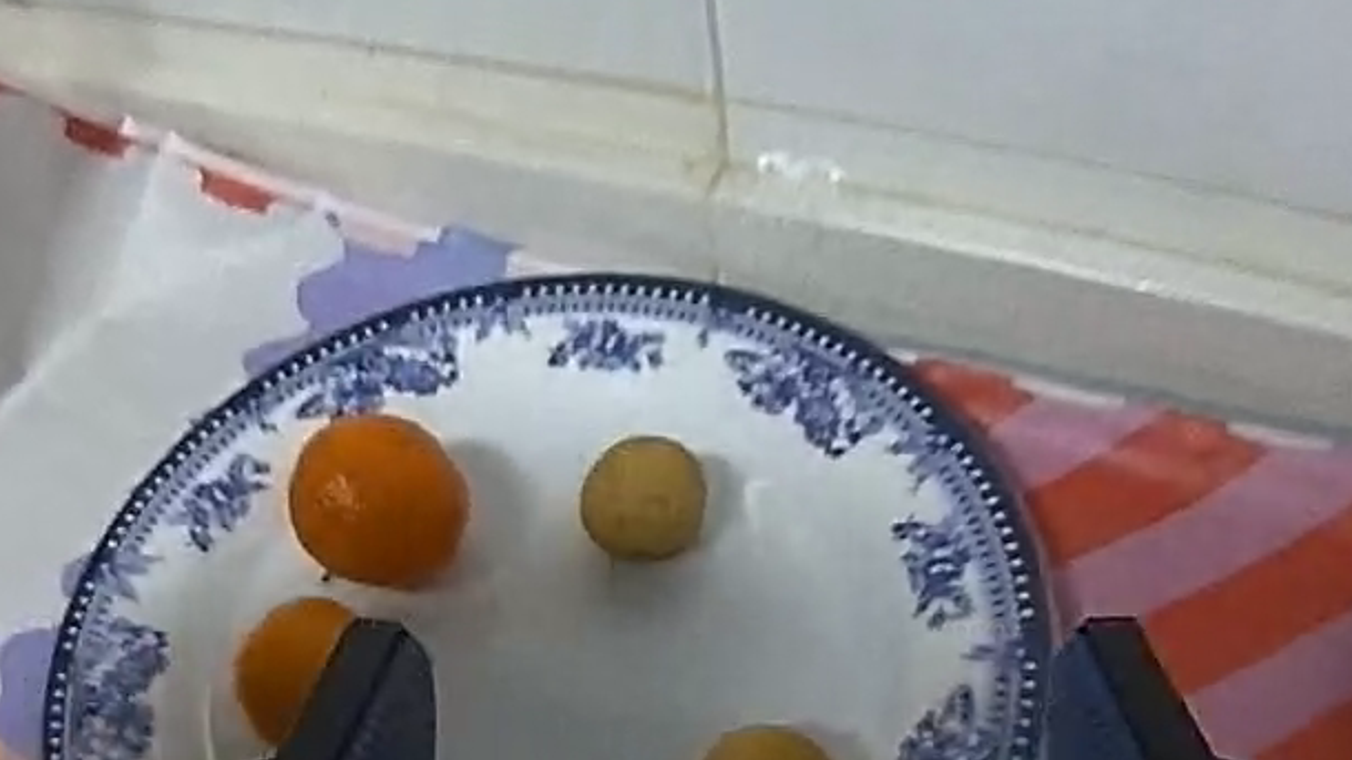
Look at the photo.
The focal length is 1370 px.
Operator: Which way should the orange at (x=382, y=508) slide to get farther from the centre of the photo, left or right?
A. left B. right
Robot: A
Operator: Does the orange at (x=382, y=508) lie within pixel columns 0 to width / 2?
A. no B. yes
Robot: B
